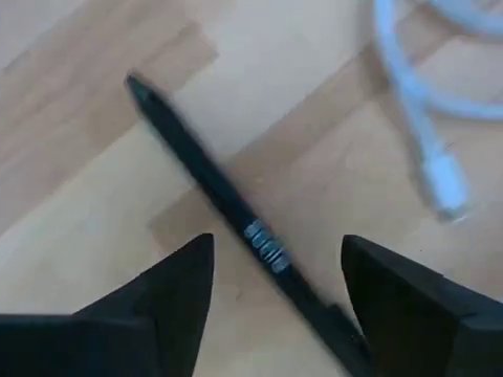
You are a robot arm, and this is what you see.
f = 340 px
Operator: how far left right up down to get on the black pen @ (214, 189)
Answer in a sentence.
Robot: Shift it 1.8 cm left and 1.8 cm up.
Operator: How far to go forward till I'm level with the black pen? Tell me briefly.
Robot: 0.9 cm ahead.
